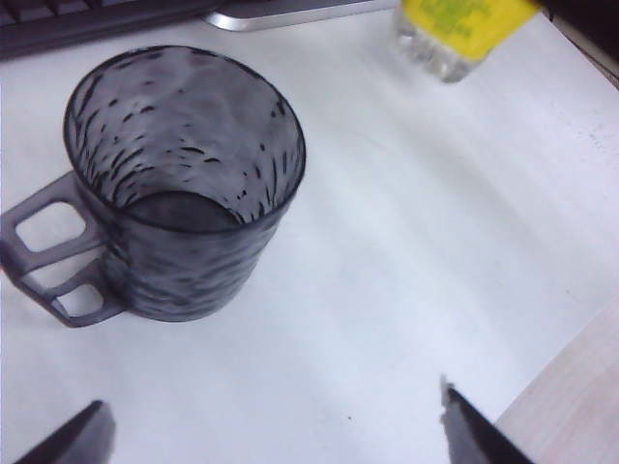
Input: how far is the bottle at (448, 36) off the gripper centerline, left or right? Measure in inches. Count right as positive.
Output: 3.0
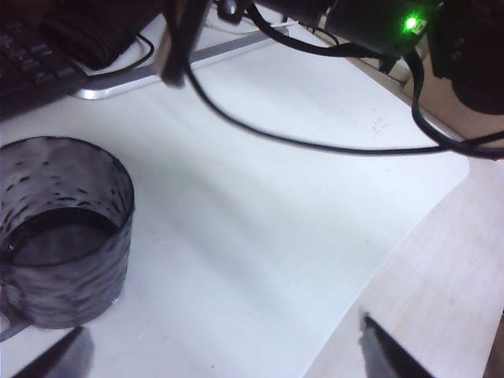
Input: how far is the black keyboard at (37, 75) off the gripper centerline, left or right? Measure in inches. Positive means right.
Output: -7.2
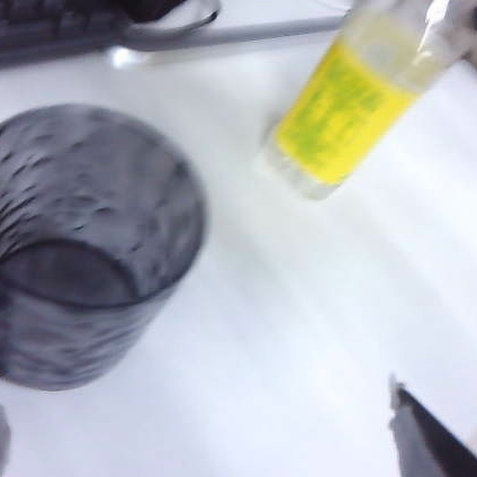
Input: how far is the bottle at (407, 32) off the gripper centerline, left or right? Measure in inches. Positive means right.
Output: 3.3
